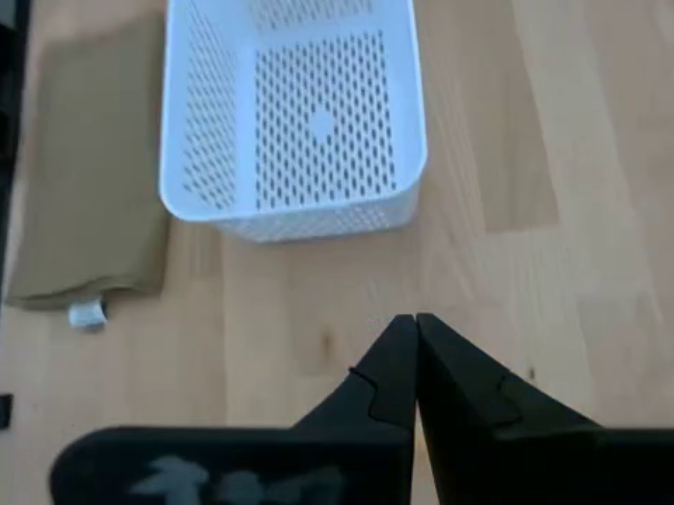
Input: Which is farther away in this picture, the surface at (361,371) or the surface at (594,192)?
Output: the surface at (594,192)
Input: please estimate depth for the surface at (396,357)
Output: ~7.8 centimetres
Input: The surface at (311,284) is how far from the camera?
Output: ~31.2 centimetres
